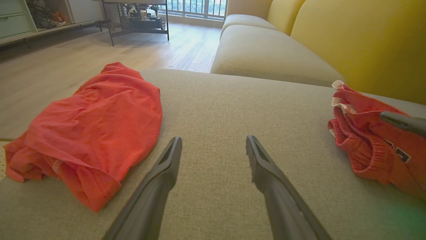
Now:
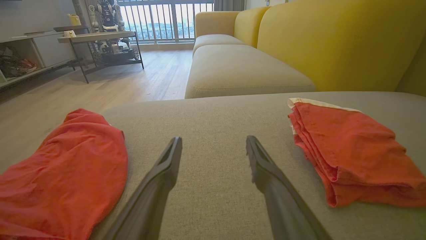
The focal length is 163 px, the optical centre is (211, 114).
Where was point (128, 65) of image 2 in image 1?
[154, 34]
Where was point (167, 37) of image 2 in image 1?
[197, 11]
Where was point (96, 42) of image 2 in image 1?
[125, 6]
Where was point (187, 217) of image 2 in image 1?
[215, 177]
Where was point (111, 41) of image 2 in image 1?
[140, 7]
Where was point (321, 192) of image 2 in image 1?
[347, 181]
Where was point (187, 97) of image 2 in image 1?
[214, 73]
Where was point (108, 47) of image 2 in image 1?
[136, 12]
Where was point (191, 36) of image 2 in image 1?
[221, 14]
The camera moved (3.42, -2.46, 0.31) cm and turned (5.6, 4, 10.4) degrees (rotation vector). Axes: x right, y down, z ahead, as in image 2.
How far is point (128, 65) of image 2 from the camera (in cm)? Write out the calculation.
Match in image 1: (154, 34)
Lens distortion: small
Corrected for the turn = (154, 34) rotated by (-5.6, -4, -10.4) degrees = (131, 63)
Parallax in x = 131 - 128 = 3 px, too small to triangulate
Depth ≈ 210.7 cm
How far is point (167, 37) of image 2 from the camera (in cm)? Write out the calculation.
Match in image 1: (197, 11)
Lens distortion: small
Corrected for the turn = (197, 11) rotated by (-5.6, -4, -10.4) degrees = (170, 36)
Parallax in x = 170 - 167 = 3 px, too small to triangulate
Depth ≈ 300.2 cm
